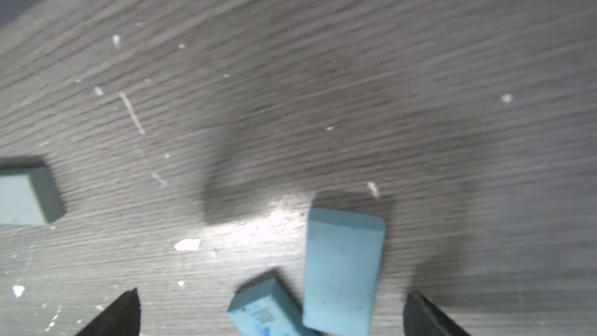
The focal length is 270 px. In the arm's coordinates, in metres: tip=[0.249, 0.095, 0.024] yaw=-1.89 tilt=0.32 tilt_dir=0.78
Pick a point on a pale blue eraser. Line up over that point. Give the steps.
Pale blue eraser: at (342, 274)
Going straight down, the gripper lands at: (290, 271)
Offset right in the picture ≈ 0.021 m
Offset up in the picture ≈ 0.010 m
Picture right, in the arm's axes = (cos(yaw), sin(yaw)) = (cos(-1.89), sin(-1.89)) = (-0.314, -0.949)
Picture up, in the arm's axes = (-sin(yaw), cos(yaw)) = (0.949, -0.314)
Move = offset right × picture right + offset up × picture up = 0.021 × (-0.314, -0.949) + 0.010 × (0.949, -0.314) = (0.003, -0.023) m
Goal = tip + move = (0.249, 0.095) + (0.003, -0.023) = (0.252, 0.072) m
Length of the move = √(0.003² + (-0.023)²) = 0.023 m
Lined up before the move (within 0.02 m)? 0.023 ≥ 0.02, so no
